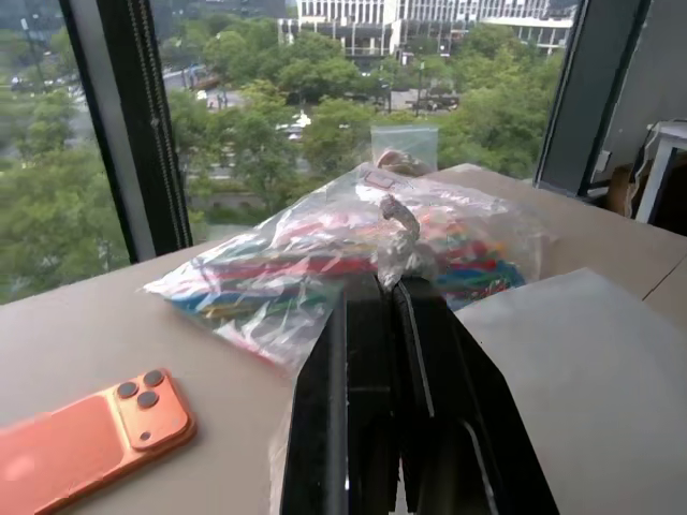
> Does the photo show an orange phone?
yes
